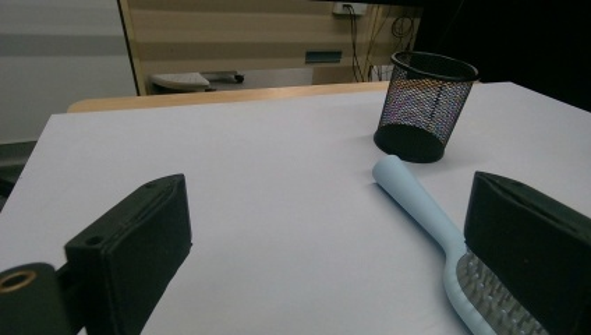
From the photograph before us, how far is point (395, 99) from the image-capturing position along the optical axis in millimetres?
319

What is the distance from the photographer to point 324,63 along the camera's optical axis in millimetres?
1615

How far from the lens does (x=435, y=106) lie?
0.297m

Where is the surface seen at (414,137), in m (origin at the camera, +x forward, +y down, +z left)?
(0.321, -0.032, -0.126)

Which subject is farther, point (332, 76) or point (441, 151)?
point (332, 76)

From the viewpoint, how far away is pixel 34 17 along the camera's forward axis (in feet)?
3.370

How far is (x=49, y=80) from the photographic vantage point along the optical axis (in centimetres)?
113.3

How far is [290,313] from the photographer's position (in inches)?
7.07

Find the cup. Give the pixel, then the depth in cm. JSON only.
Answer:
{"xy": [425, 105], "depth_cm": 29.8}

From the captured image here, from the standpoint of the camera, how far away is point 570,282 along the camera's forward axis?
0.061 metres

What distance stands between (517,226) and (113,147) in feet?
1.100

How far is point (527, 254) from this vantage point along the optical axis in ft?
0.230

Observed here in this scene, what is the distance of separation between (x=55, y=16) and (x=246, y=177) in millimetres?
1228

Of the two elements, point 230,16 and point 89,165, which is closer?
point 89,165

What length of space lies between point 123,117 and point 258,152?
0.175 m

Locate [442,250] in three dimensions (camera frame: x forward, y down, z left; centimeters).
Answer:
(23.1, 6.3, -11.2)

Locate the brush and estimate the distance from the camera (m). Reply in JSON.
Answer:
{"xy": [425, 210], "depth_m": 0.240}

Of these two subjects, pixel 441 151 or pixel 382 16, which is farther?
pixel 382 16

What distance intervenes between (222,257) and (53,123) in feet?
0.903
